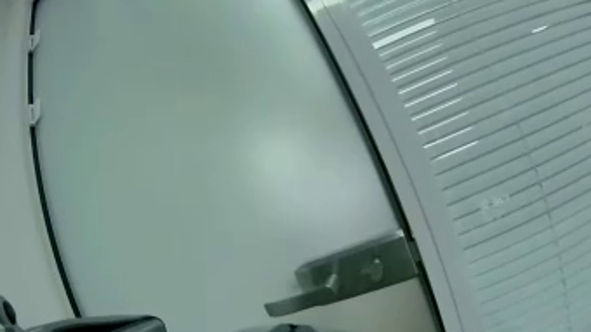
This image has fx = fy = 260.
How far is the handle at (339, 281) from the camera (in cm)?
38.2
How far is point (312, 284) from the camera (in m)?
0.385
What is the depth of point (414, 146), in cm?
31.7
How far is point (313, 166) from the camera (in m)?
0.381
